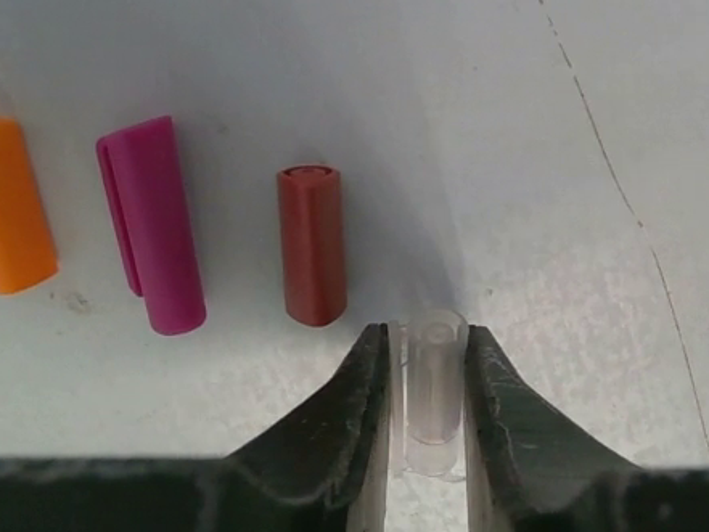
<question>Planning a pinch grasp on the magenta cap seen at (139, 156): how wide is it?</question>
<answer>1.4 cm</answer>
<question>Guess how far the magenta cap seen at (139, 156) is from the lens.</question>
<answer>12.2 cm</answer>
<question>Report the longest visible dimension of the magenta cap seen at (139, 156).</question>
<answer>4.1 cm</answer>
